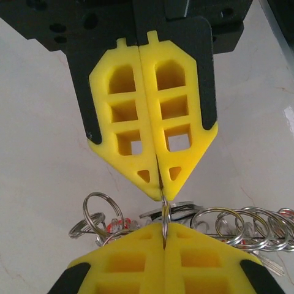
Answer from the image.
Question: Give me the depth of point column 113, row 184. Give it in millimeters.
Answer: 281

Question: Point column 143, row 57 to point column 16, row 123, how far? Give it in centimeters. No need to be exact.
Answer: 34

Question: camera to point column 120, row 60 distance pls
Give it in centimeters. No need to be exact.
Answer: 9

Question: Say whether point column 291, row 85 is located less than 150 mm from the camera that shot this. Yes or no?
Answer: no

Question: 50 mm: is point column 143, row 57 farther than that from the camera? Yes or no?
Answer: yes

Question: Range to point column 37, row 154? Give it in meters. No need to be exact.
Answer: 0.33

